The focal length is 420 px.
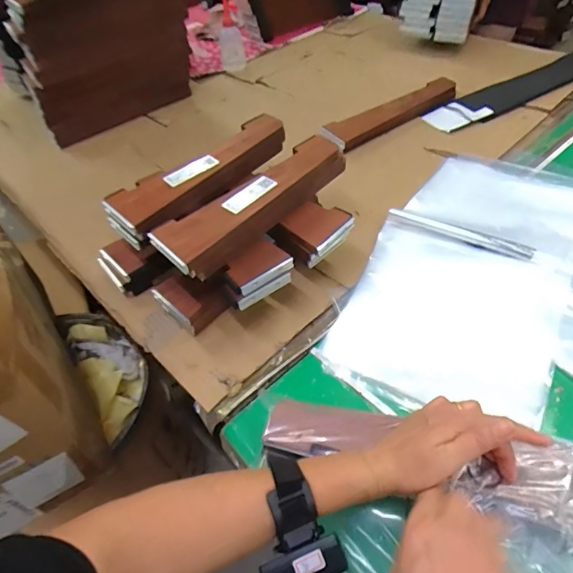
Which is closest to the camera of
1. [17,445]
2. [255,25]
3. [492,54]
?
[17,445]

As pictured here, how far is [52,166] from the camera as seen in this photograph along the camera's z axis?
39.31 inches

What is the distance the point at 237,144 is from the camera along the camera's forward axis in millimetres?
653

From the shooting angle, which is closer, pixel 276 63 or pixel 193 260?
pixel 193 260

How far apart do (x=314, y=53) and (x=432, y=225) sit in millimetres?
686

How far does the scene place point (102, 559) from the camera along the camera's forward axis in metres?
0.295

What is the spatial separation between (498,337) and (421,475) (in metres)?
0.258

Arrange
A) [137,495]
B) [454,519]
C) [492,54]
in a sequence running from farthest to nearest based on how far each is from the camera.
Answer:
[492,54]
[137,495]
[454,519]

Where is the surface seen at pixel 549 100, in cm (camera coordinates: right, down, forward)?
(54.8, -38.7, 87.9)

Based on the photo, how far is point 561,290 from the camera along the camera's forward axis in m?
0.562

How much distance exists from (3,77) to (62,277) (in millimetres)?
537

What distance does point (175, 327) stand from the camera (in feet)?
1.931

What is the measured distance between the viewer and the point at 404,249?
2.093 feet

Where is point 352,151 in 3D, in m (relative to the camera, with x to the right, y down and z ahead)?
(0.131, -0.264, 0.837)

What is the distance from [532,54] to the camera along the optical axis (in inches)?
40.52

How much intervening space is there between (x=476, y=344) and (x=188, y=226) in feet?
1.293

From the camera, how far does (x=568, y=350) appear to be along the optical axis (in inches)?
19.97

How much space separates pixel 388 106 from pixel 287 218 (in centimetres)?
43.9

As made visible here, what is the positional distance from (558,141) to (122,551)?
93.8 cm

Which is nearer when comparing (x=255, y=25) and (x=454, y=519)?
(x=454, y=519)

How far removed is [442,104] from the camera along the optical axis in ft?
2.948

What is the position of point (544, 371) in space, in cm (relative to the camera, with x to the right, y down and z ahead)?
(31.0, 10.2, 49.5)

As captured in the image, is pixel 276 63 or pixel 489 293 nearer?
pixel 489 293
